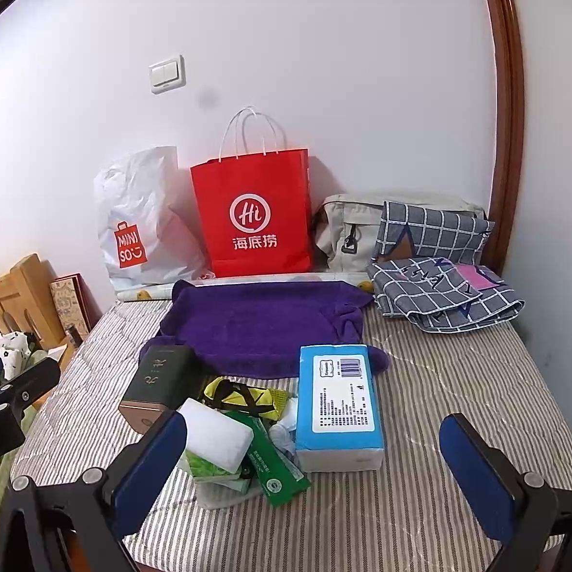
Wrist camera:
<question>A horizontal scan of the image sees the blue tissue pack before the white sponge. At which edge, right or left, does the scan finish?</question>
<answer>left</answer>
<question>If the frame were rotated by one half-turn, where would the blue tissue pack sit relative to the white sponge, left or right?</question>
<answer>left</answer>
